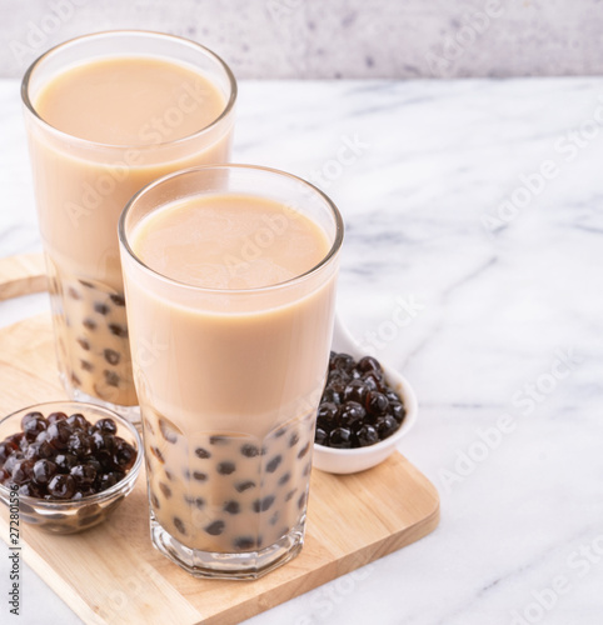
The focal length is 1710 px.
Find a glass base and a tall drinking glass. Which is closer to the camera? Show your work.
Glass base: at (229, 560), depth: about 71.4 cm
Tall drinking glass: at (228, 356), depth: about 64.3 cm
Comparison: 64.3 < 71.4
Closer to the camera: tall drinking glass
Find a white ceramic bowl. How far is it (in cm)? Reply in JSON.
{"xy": [370, 450], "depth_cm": 74.1}
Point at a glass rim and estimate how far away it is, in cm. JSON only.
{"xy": [235, 290], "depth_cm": 62.8}
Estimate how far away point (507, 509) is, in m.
0.76
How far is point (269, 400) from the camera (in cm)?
66.1
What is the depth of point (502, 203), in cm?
95.3
